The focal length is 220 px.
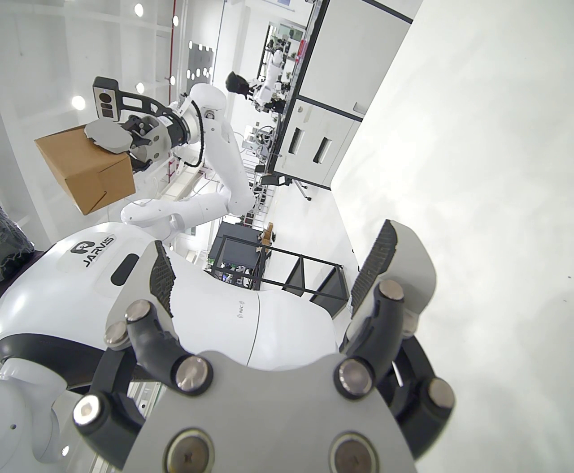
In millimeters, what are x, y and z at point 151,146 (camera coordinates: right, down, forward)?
(-205, -134, 344)

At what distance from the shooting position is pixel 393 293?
75mm

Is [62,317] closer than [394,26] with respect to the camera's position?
Yes

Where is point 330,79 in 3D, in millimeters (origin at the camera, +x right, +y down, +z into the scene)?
(204, -581, 809)

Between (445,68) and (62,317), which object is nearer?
(62,317)

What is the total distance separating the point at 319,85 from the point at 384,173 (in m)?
0.56

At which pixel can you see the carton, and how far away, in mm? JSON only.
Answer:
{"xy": [85, 170], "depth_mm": 258}

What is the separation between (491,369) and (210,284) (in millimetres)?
467

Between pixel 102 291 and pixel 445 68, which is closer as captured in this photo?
pixel 102 291

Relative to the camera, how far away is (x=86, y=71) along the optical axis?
3974 millimetres

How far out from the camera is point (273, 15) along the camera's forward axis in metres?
4.68

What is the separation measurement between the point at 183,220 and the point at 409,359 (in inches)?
23.94

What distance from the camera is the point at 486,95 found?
0.931ft

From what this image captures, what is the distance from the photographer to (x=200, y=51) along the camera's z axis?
551.6cm

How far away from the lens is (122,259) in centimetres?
37.6

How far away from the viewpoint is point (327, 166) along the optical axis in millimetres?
1058

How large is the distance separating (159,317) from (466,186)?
38.9cm

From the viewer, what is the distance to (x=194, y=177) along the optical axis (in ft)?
21.92
